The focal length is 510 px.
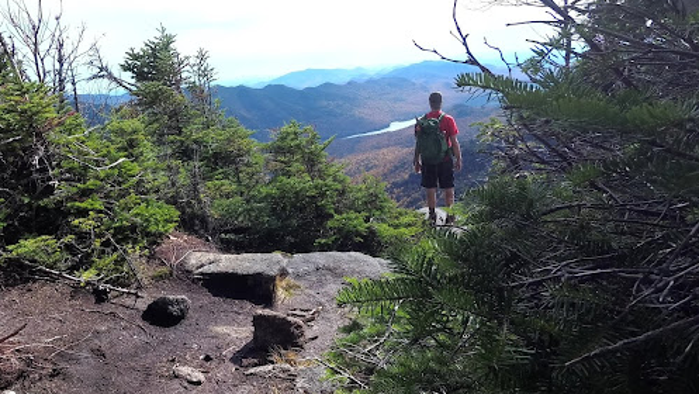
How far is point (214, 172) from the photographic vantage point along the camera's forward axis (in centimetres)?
1037

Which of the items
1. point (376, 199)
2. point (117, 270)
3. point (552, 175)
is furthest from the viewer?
point (376, 199)

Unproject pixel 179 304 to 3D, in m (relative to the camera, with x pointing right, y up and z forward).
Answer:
(-1.98, -1.25, 5.75)

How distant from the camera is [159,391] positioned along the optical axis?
14.5 feet

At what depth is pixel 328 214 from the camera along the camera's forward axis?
9460mm

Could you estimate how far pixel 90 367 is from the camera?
14.1 feet

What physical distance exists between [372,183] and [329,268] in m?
2.90

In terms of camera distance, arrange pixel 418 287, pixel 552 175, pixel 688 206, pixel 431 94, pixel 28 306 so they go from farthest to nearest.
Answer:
pixel 431 94, pixel 28 306, pixel 552 175, pixel 418 287, pixel 688 206

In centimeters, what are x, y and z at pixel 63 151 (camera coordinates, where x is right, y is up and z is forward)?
(-349, 56, 597)

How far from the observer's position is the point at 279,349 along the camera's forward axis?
16.7 feet

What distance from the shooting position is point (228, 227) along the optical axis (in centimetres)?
911

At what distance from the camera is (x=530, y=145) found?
1984mm

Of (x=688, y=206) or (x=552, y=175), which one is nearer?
(x=688, y=206)

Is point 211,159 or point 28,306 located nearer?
point 28,306

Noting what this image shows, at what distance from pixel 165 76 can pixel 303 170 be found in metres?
6.30

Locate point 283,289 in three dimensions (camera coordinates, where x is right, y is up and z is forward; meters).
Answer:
(-0.92, -1.27, 6.90)

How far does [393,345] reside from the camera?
216 cm

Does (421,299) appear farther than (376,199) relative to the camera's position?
No

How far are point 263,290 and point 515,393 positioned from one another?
18.8 feet

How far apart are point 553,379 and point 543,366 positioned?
0.16 feet

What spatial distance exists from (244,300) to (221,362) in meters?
1.71

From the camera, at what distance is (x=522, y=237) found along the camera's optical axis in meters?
1.43

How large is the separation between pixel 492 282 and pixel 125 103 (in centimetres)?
1343
